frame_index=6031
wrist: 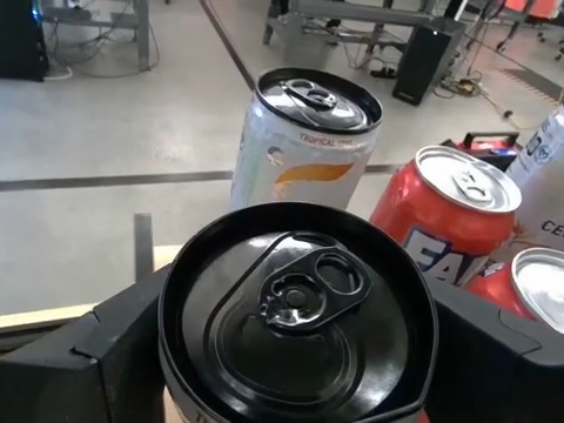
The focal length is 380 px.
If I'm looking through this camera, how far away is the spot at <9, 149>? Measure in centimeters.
178 centimeters

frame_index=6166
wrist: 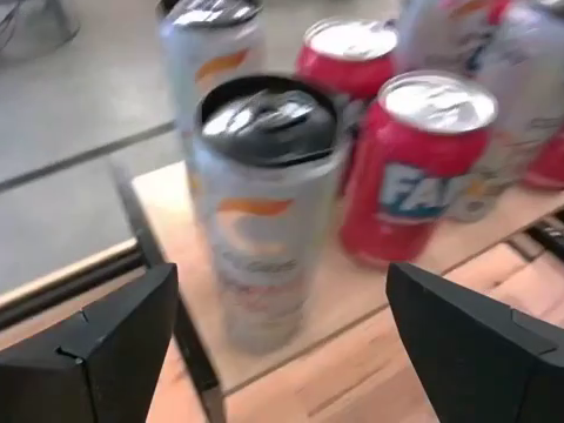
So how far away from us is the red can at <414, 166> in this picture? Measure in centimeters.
20 centimeters

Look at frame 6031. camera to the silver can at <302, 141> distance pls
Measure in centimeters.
14 centimeters

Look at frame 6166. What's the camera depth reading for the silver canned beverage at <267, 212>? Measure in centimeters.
15 centimeters

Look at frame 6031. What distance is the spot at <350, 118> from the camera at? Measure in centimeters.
15 centimeters

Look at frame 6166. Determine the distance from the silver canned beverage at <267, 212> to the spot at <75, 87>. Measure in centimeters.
244 centimeters

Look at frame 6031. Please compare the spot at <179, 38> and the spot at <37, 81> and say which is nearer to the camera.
The spot at <37, 81>

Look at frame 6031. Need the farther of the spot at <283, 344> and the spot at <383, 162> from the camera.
The spot at <383, 162>

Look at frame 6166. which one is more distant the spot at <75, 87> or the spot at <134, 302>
The spot at <75, 87>

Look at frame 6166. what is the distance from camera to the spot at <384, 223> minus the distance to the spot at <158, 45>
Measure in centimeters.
-225 centimeters

